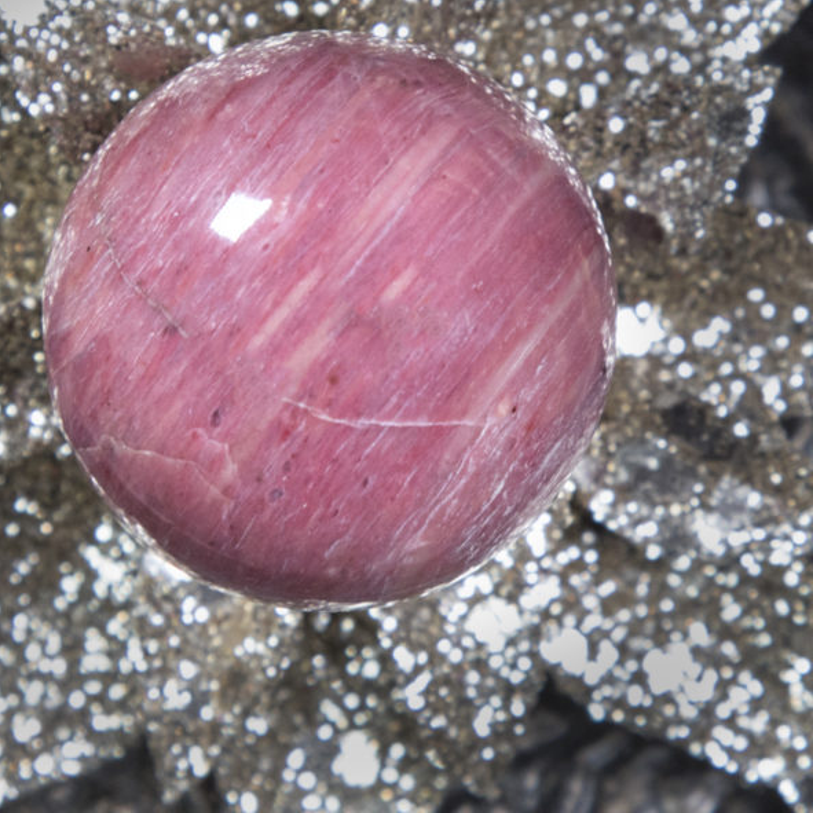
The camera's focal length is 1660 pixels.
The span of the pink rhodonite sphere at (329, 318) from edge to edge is 5.0cm.
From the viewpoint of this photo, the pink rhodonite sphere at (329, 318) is 14.1cm away.
